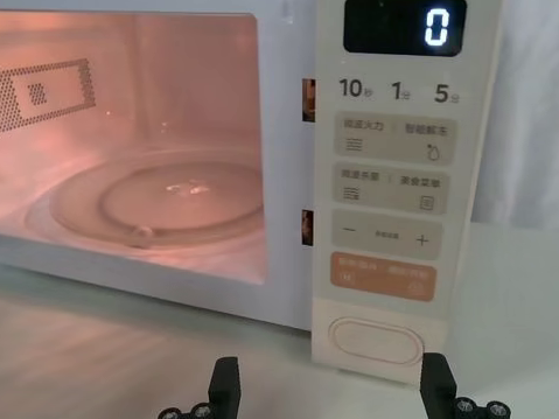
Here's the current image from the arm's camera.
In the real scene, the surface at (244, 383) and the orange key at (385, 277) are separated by 12.1 cm, point to point.
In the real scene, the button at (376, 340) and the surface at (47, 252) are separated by 28.0 cm, point to point.
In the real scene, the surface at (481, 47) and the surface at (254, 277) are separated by 20.7 cm, point to point.
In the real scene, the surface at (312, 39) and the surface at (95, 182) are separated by 34.5 cm, point to point.
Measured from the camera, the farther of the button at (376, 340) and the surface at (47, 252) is the surface at (47, 252).
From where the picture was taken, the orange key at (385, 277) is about 25.2 cm away.
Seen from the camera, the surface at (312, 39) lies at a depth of 22.0 cm.
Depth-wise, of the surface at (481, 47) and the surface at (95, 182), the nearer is the surface at (481, 47).
